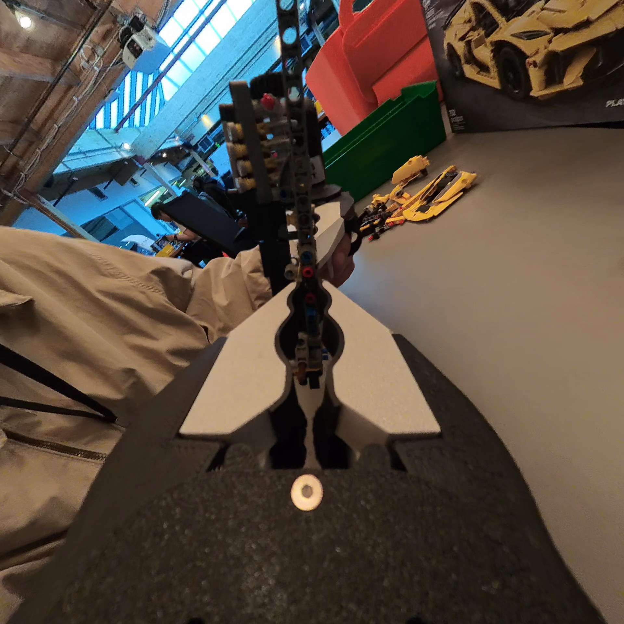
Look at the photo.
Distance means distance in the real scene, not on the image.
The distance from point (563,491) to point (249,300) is 15.5 inches.
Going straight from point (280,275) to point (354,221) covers 4.6 inches.
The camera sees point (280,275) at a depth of 7.0 inches.
